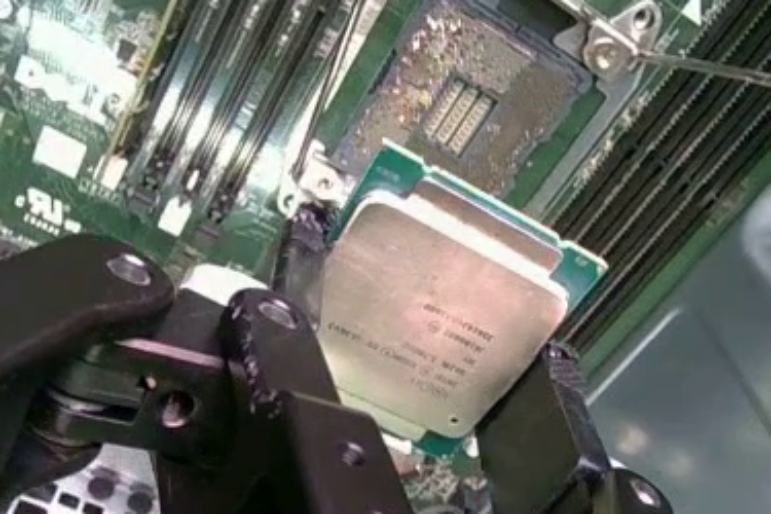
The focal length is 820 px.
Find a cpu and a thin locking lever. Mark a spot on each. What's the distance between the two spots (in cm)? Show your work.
Cpu: at (441, 303), depth: about 14.4 cm
Thin locking lever: at (735, 72), depth: about 17.7 cm
Difference across the image: about 8.6 cm
Depth difference = 17.7 - 14.4 = 3.3 cm
Total distance = sqrt(difference across the image^2 + depth difference^2) = sqrt(8.6^2 + 3.3^2) = 9.2 cm
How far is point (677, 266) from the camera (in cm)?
25.6
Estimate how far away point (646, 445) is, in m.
0.243
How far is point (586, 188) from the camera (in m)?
0.240
